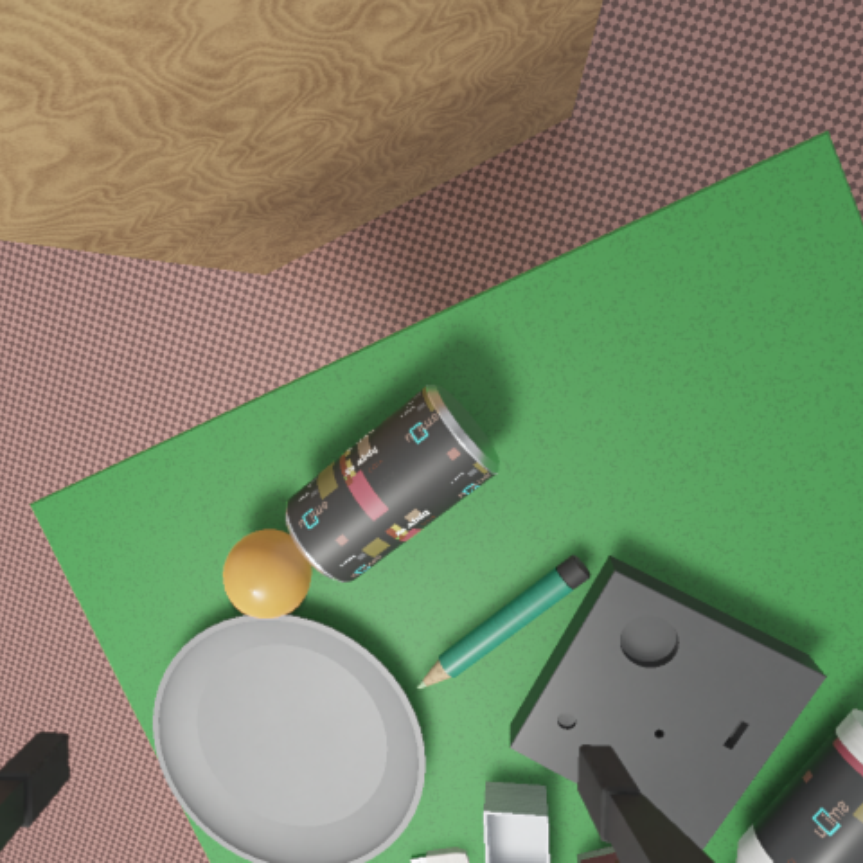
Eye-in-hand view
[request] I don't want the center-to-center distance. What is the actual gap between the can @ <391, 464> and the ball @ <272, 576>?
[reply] roughly 0.016 m
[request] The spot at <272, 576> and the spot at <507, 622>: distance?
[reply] roughly 0.152 m
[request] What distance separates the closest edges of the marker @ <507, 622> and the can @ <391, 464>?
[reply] roughly 0.077 m
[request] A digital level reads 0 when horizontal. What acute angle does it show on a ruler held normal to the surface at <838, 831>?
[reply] roughly 57 degrees
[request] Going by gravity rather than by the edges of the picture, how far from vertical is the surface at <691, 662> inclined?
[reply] roughly 90 degrees
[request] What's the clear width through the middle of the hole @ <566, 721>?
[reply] roughly 0.012 m
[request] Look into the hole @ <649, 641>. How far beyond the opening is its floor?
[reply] roughly 0.008 m
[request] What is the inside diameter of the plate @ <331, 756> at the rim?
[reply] roughly 0.194 m
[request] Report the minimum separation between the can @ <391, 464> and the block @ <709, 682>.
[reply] roughly 0.092 m
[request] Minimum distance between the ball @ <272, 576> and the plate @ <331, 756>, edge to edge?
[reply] roughly 0.008 m
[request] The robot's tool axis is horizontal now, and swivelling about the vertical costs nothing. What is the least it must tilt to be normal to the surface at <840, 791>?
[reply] roughly 36 degrees
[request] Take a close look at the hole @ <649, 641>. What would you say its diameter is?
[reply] roughly 0.034 m
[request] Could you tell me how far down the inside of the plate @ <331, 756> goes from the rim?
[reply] roughly 0.013 m
